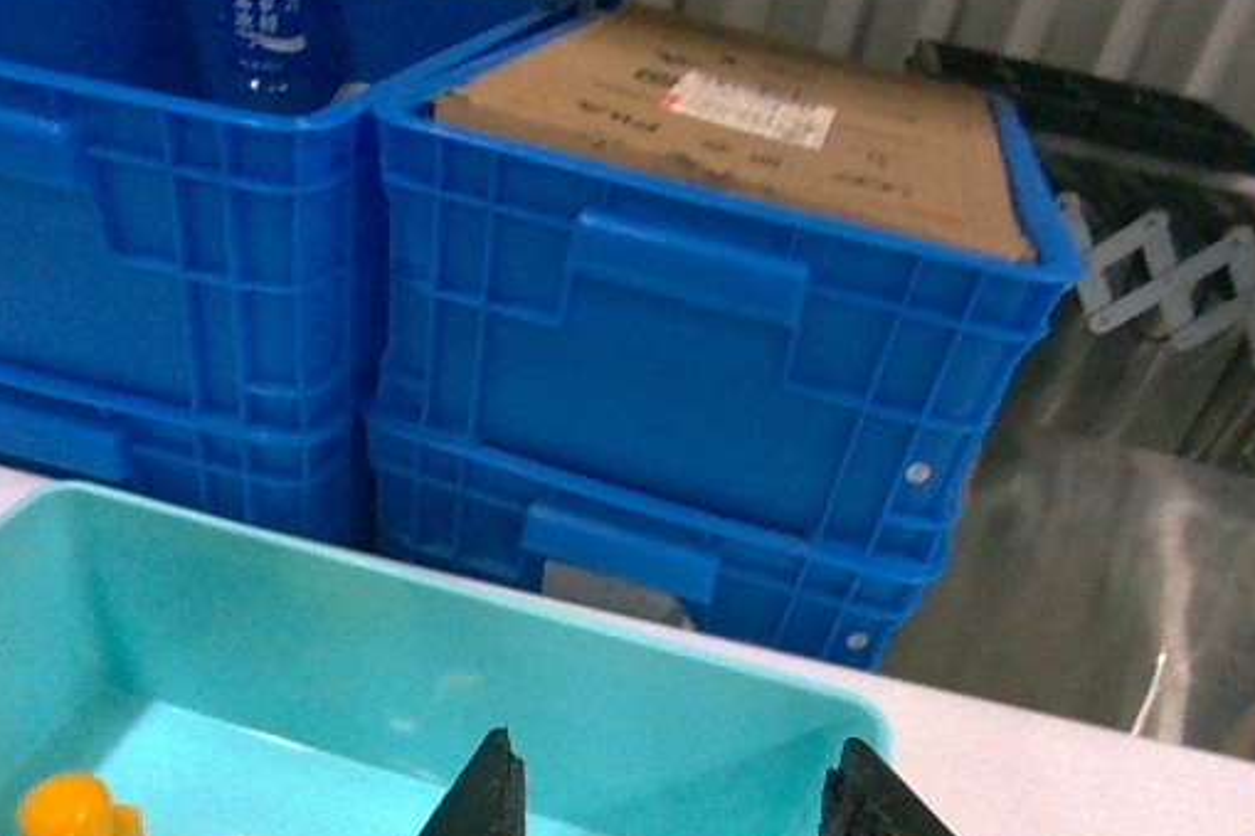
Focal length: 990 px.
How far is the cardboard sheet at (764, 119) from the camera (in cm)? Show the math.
True size ~ 28.1 cm
Edges: (520, 58), (1008, 181)
Size in pixels = sqrt((1008 - 520)**2 + (181 - 58)**2) = 503 px
Depth = focal length * true size / size in pixels = 990 * 28.1 / 503 = 55.3 cm
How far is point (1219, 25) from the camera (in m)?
1.586
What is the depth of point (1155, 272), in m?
1.195
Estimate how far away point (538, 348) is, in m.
0.476
